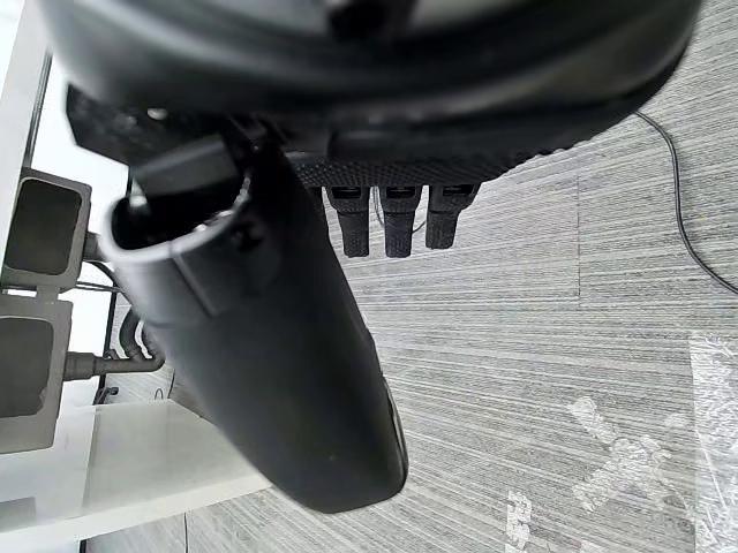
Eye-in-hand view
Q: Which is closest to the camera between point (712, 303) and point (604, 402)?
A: For point (712, 303) versus point (604, 402), closer to the camera is point (712, 303).
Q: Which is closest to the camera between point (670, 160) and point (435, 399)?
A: For point (670, 160) versus point (435, 399), closer to the camera is point (670, 160).
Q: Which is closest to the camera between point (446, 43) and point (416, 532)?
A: For point (446, 43) versus point (416, 532), closer to the camera is point (446, 43).
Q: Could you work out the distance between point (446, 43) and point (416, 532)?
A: Point (416, 532) lies at a distance from point (446, 43) of about 90.1 centimeters.
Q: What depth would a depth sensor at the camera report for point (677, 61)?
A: Point (677, 61) has a depth from the camera of 5.0 centimeters.
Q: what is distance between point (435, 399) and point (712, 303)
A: A string stretched from point (435, 399) to point (712, 303) would measure 48.8 centimeters.
